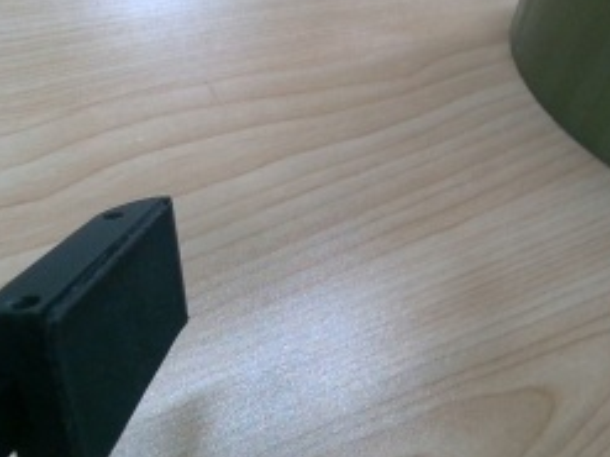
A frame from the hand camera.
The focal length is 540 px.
1. Estimate how far from the lens the spot at pixel <127, 453> is.
[1] 0.117 metres
[2] 0.225 metres
[1]
2. Distance from camera: which is greater, the spot at pixel <391, 92> or the spot at pixel <532, 258>?
[1] the spot at pixel <391, 92>
[2] the spot at pixel <532, 258>
[1]
3. If I'm looking through this camera, how far away is the spot at pixel <230, 104>?
[1] 0.088 metres
[2] 0.387 metres
[3] 0.185 metres
[3]
4. Seen from the camera, which is farther off, the spot at pixel <606, 18> or the spot at pixel <314, 416>?
[1] the spot at pixel <314, 416>
[2] the spot at pixel <606, 18>
[2]
5. Where along the depth axis is the spot at pixel <183, 16>, counting from the camera?
[1] 0.212 metres
[2] 0.102 metres
[1]
